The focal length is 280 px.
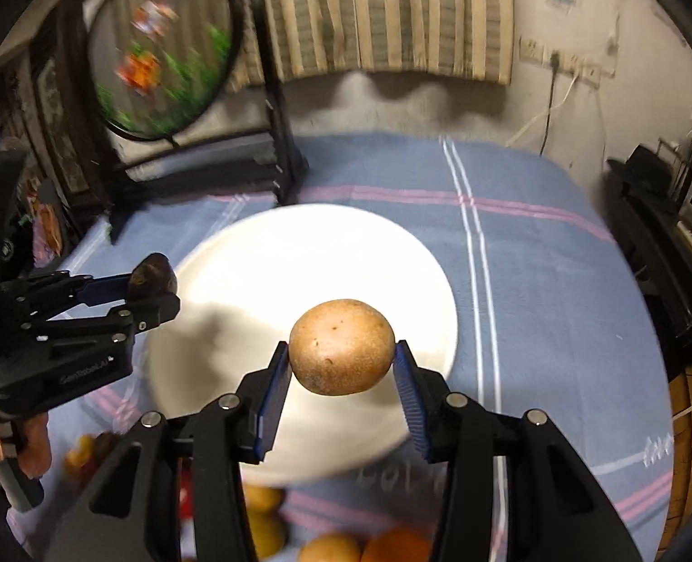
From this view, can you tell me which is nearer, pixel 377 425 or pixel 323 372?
pixel 323 372

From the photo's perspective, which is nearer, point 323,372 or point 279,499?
point 323,372

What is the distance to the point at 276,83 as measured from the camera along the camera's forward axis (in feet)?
0.837

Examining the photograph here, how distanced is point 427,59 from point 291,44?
0.387m

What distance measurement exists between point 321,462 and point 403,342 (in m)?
0.094

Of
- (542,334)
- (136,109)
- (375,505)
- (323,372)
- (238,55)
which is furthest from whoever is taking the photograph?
(136,109)

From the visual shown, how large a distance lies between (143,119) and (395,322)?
43.4cm

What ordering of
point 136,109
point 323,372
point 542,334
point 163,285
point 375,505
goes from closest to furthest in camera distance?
1. point 323,372
2. point 375,505
3. point 163,285
4. point 542,334
5. point 136,109

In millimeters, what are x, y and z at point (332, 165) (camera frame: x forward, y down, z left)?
(390, -171, 19)

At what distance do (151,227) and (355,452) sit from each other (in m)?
0.420

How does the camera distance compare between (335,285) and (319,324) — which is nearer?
(319,324)

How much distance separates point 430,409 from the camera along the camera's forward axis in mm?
72

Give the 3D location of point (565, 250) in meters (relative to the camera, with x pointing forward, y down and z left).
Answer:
(0.232, -0.032, -0.238)

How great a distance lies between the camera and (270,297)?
248mm

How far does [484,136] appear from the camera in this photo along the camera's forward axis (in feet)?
2.571

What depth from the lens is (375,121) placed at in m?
0.853

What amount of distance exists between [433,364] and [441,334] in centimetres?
2.4

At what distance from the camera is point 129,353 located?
94 millimetres

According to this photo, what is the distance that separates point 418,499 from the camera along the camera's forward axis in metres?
0.131

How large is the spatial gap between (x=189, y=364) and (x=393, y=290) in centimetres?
18.6

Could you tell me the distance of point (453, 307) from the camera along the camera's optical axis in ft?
0.626

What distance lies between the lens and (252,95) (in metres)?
0.818

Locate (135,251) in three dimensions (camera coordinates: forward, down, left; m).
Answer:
(0.324, -0.043, 0.310)
